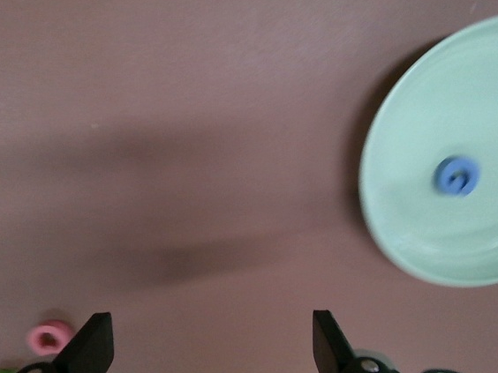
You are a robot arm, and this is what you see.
the small round blue letter at x=456, y=176 distance from viewpoint (m):
0.262
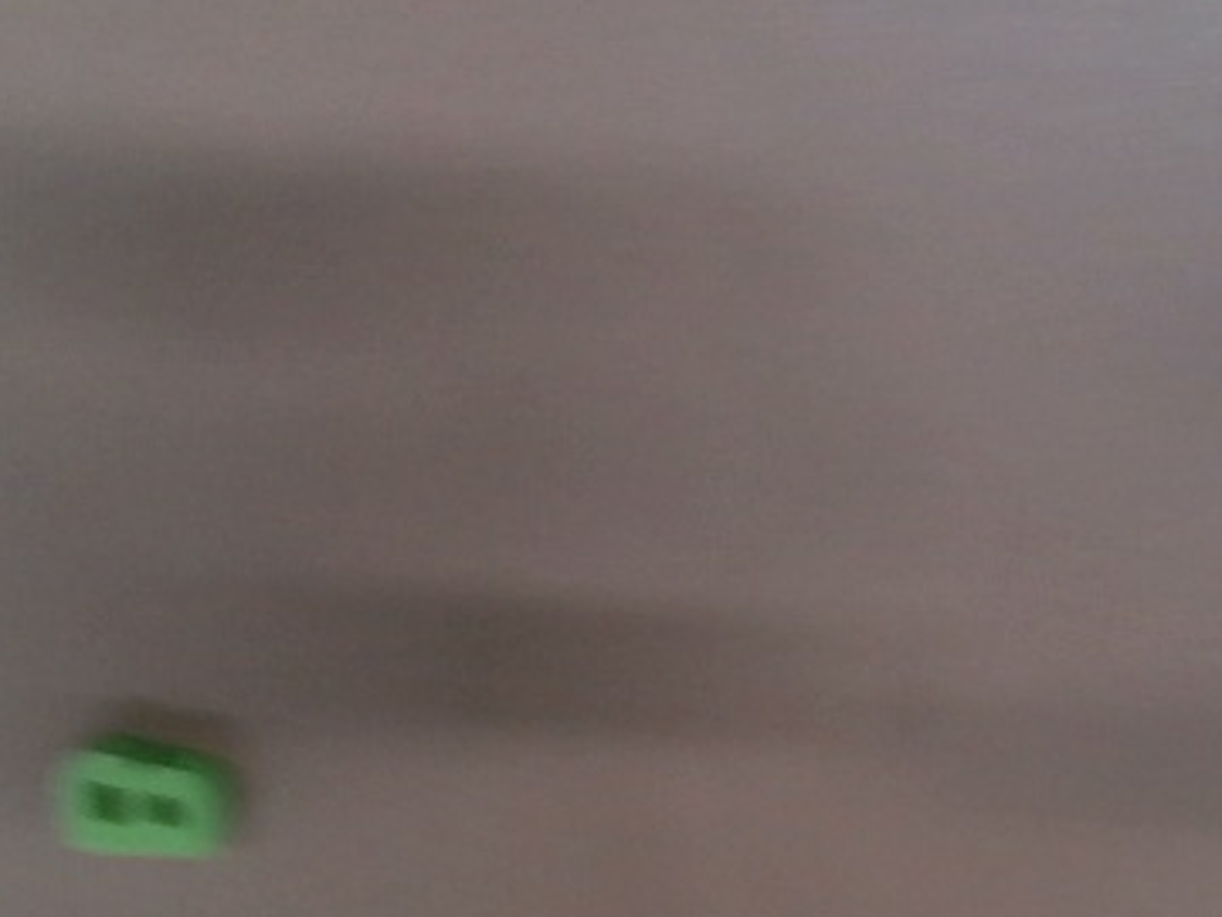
the lone green letter at x=147, y=789 distance from viewpoint (m):
0.277
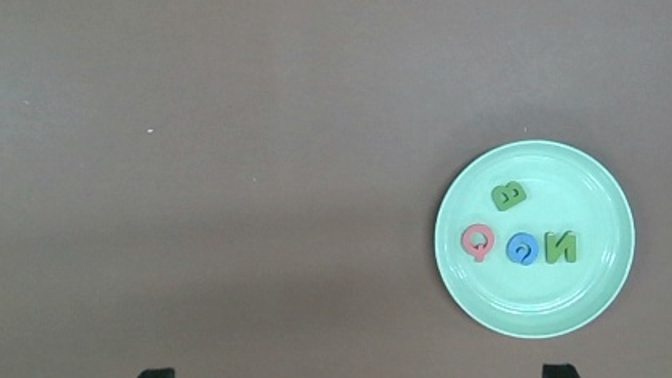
the green plate at x=589, y=197 distance from viewpoint (m):
0.625
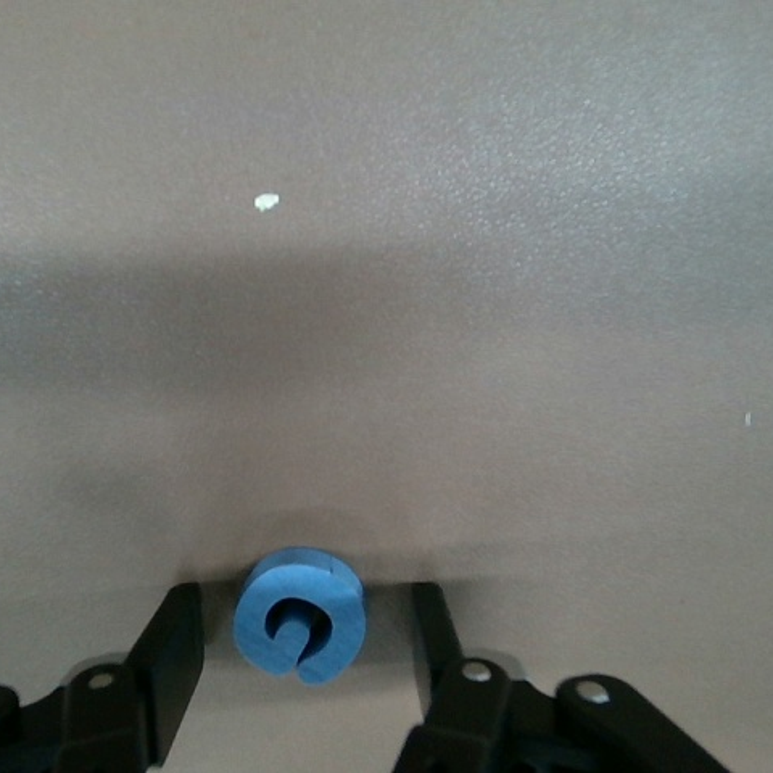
the blue letter at x=297, y=615 distance from viewpoint (m):
0.147
